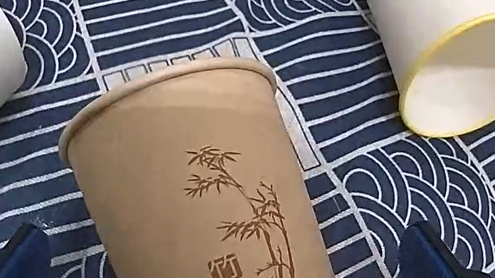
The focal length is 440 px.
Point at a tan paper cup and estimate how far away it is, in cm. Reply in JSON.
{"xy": [183, 159], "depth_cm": 9.8}
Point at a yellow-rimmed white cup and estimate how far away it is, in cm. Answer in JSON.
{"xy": [464, 57], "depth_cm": 17.6}
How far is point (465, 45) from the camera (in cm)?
17.0
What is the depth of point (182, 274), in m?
0.092
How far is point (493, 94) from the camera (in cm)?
18.2
